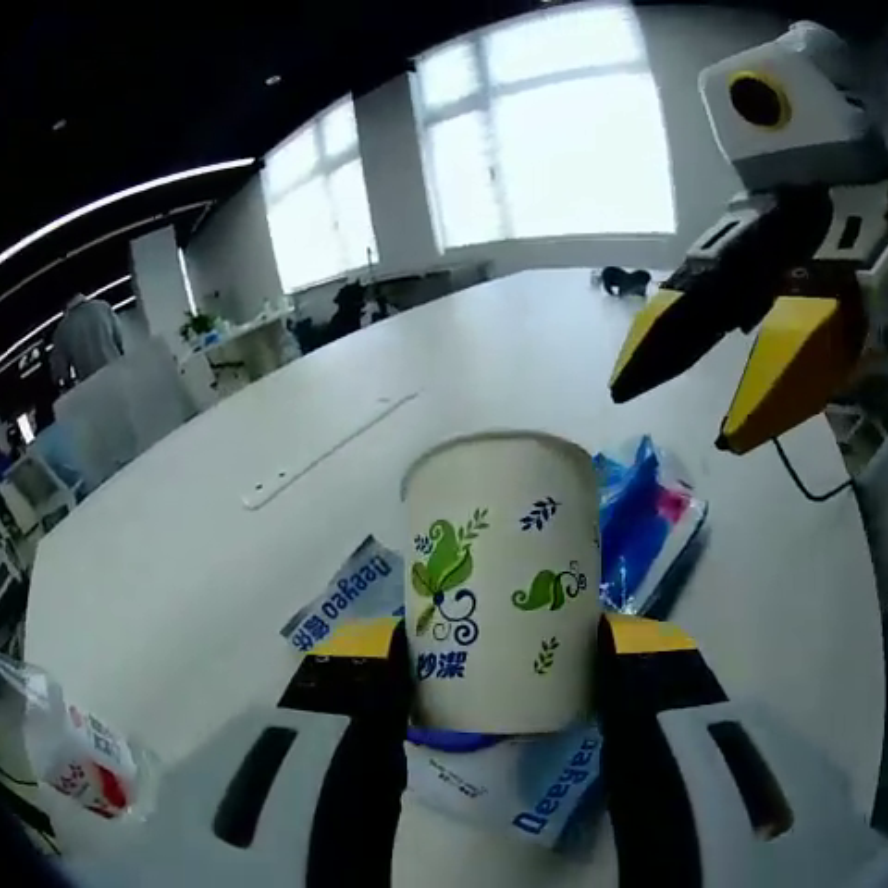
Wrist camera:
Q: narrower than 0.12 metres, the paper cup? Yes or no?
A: Yes
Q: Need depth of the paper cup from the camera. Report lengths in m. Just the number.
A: 0.102
